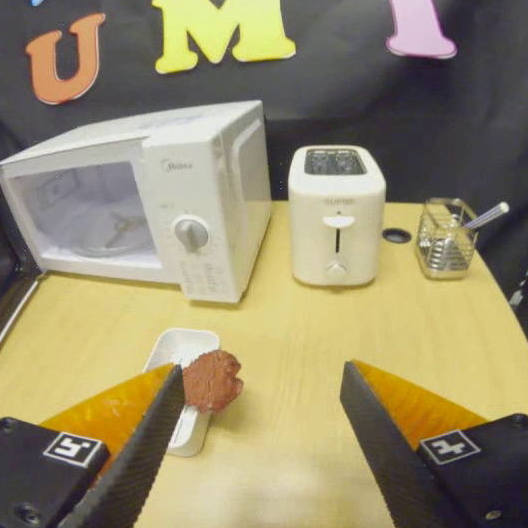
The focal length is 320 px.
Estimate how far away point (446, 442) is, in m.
0.06
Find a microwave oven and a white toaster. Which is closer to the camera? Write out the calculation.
Microwave oven: pixel (167, 197), depth: about 35.0 cm
White toaster: pixel (337, 212), depth: about 39.0 cm
Comparison: 35.0 < 39.0
Closer to the camera: microwave oven
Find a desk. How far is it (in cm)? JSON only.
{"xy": [308, 347], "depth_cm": 35.6}
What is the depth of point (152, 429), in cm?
9.2
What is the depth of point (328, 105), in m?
0.66
